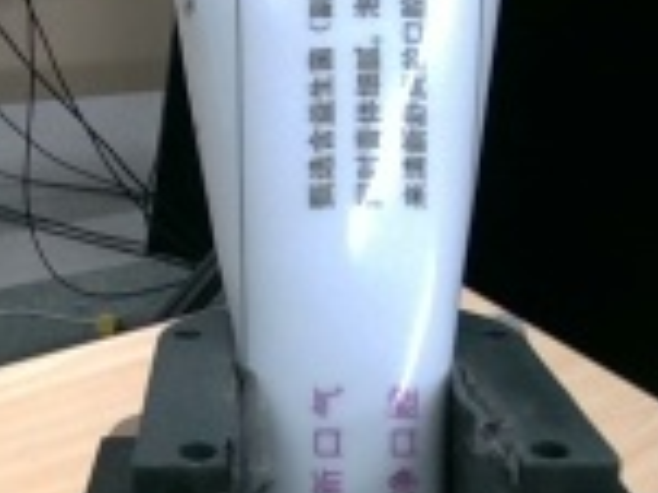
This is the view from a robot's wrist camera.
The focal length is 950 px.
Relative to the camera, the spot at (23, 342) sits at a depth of 1.5 metres.
